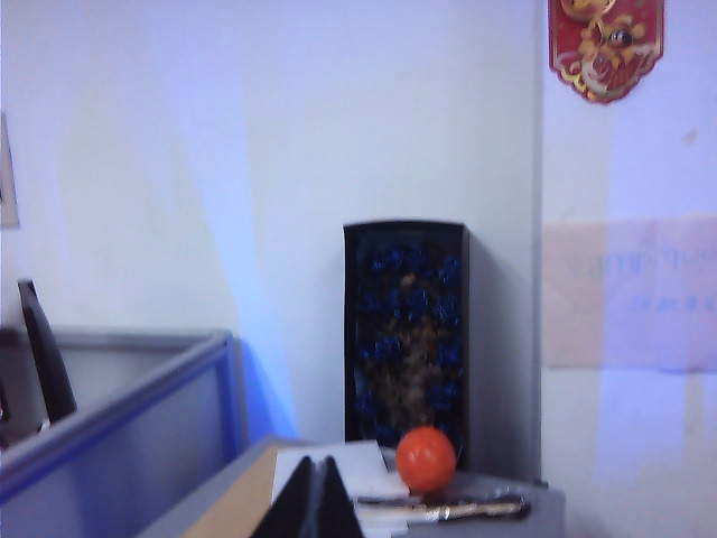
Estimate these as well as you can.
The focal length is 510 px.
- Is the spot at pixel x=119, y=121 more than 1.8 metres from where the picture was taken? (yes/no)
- No
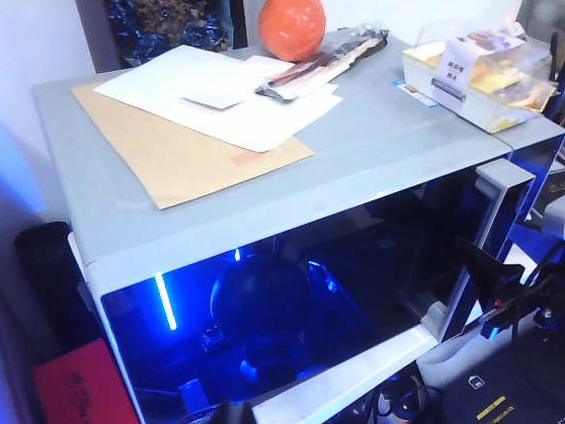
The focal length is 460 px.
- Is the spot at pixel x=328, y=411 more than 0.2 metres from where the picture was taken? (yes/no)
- Yes
